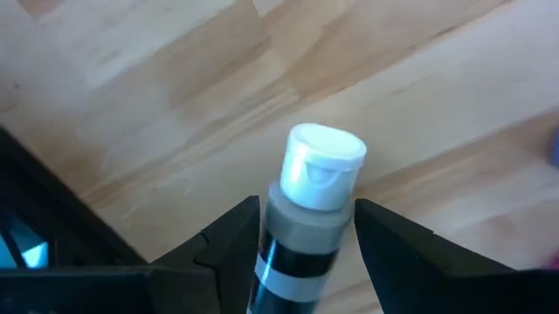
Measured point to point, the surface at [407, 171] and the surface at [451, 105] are 3.1 cm apart.
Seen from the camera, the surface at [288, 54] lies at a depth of 9.6 cm.
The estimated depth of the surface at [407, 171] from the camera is 11.9 cm.
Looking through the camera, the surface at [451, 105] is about 10.5 cm away.
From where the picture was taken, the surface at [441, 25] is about 9.2 cm away.
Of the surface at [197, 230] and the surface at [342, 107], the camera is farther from the surface at [197, 230].
